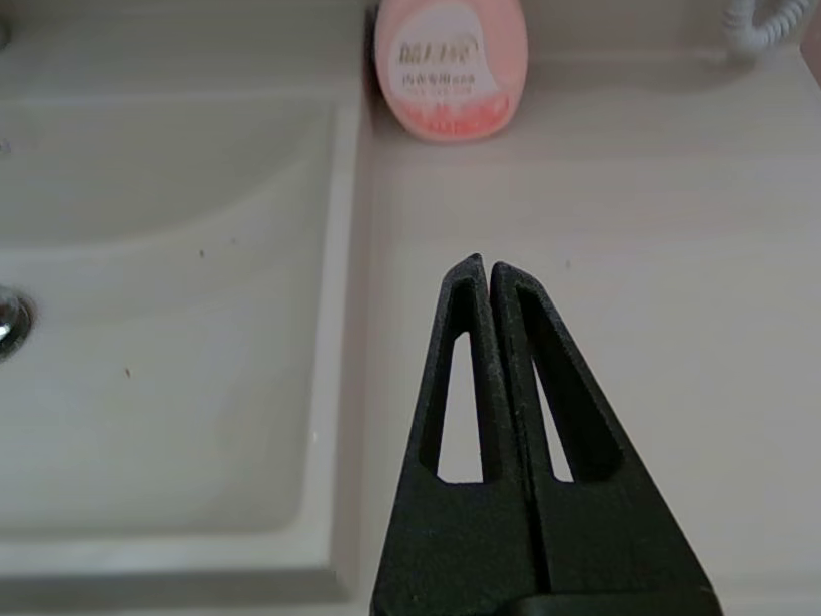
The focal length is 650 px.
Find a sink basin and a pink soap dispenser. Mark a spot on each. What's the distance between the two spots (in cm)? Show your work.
Sink basin: pixel (107, 473), depth ≈ 39.0 cm
Pink soap dispenser: pixel (450, 19), depth ≈ 40.6 cm
Gap across the image ≈ 35.2 cm
Depth gap = 40.6 - 39.0 = 1.6 cm
Total distance = √(gap across the image² + depth gap²) = √(35.2² + 1.6²) = 35.2 cm
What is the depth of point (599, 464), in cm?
8.9
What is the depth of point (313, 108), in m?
0.449
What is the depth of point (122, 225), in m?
0.498
